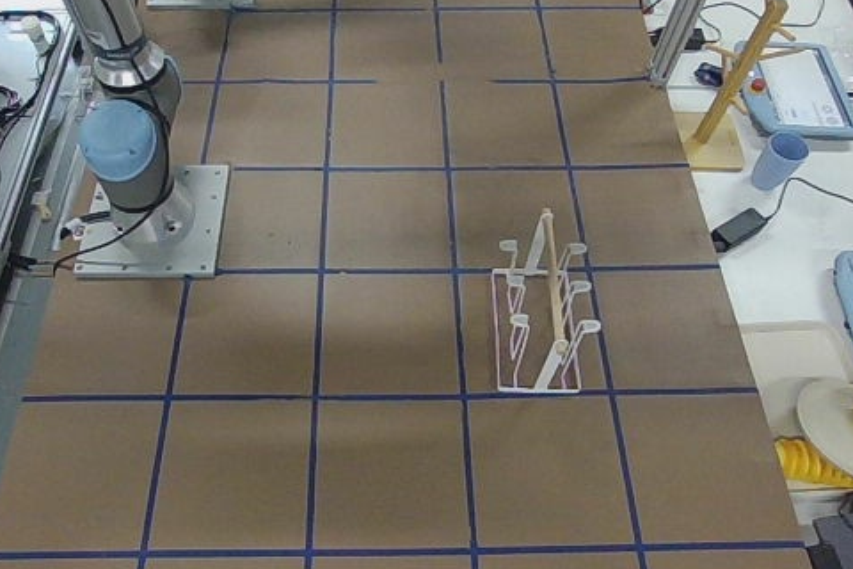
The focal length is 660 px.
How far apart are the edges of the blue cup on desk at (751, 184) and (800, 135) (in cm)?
12.5
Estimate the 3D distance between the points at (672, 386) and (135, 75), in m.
1.007
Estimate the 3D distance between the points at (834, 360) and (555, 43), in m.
0.860
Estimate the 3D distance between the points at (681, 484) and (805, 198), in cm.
74.3
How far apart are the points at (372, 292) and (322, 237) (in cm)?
15.1
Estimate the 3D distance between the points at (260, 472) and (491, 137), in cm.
79.7
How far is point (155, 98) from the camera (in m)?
1.089
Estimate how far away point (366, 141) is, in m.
1.334
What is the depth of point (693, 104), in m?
1.484
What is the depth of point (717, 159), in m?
1.393
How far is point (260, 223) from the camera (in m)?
1.233
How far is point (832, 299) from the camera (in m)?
1.227
